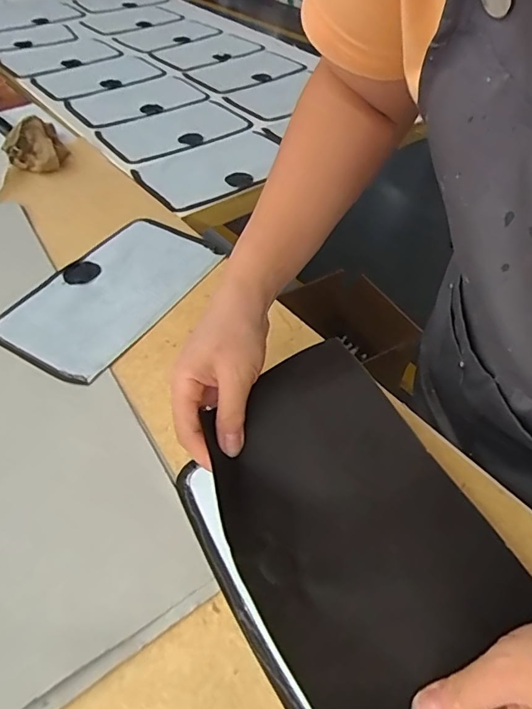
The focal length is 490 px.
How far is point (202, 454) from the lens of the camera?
1.066 ft

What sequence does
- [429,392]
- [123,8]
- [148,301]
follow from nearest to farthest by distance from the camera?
1. [148,301]
2. [429,392]
3. [123,8]

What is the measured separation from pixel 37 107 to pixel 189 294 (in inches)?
21.94

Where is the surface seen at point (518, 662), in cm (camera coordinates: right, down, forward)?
(11.7, 14.2, 22.4)

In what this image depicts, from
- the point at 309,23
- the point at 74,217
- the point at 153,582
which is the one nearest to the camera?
the point at 309,23

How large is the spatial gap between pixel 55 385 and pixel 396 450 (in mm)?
316

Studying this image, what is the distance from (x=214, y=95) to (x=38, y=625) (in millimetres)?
818

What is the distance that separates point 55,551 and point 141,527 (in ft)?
0.19

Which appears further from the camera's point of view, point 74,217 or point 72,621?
point 74,217

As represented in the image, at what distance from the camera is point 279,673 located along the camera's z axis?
0.31m

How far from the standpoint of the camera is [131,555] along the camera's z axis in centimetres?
36.0

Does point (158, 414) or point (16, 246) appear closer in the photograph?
point (158, 414)

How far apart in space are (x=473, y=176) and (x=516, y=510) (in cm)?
25.8

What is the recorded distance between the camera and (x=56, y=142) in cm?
70.5

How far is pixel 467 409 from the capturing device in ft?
1.53

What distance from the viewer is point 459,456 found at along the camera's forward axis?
1.251ft

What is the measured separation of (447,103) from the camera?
213 millimetres

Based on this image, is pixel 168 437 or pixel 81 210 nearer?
pixel 168 437

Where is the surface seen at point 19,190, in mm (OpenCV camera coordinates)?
(-317, -215, 661)

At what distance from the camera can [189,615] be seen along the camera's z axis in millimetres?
333

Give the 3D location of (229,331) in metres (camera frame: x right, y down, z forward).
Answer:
(-0.024, -0.016, 0.335)

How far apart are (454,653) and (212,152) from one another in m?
0.69

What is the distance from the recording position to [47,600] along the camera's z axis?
34.2cm
